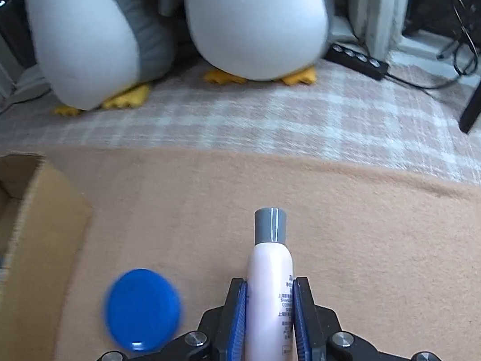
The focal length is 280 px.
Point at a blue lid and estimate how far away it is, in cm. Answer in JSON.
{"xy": [141, 305], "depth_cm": 13.9}
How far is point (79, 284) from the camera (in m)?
0.16
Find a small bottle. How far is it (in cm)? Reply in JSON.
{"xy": [268, 319], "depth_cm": 10.6}
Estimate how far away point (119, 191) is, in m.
0.19
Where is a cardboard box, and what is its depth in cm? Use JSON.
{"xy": [32, 193], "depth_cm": 11.8}
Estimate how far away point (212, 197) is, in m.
0.18
